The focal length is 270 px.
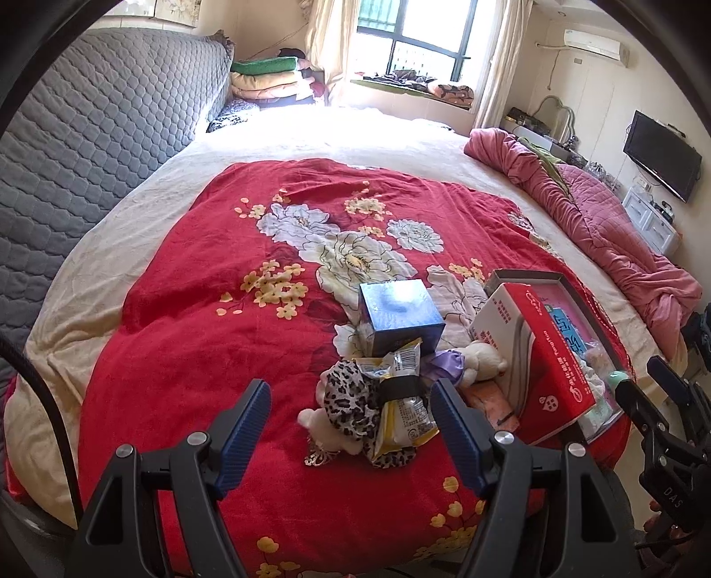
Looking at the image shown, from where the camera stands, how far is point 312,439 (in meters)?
0.215

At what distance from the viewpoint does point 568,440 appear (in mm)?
232

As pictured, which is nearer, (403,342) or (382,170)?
(403,342)

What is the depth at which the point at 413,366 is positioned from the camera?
22.9cm

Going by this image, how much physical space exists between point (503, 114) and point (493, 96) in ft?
1.083

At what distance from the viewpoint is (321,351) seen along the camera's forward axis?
0.290m

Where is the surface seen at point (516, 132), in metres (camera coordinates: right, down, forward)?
(1.822, -1.992, 2.142)

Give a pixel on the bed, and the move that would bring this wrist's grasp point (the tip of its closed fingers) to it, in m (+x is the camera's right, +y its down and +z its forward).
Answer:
(147,222), offset (-0.394, -0.204, 0.263)

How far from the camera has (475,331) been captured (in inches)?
12.65

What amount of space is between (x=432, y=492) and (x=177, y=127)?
3.937 feet

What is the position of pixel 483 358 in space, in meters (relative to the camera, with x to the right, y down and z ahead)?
(0.135, 0.049, 0.258)

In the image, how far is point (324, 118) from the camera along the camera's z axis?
109.0 cm

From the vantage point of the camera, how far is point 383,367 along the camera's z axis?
24.7cm

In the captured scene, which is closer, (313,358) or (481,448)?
(481,448)

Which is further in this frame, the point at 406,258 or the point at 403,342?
the point at 406,258

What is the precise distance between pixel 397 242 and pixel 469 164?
805 mm

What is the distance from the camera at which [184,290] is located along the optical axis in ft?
0.993

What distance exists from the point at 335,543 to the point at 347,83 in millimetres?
2810
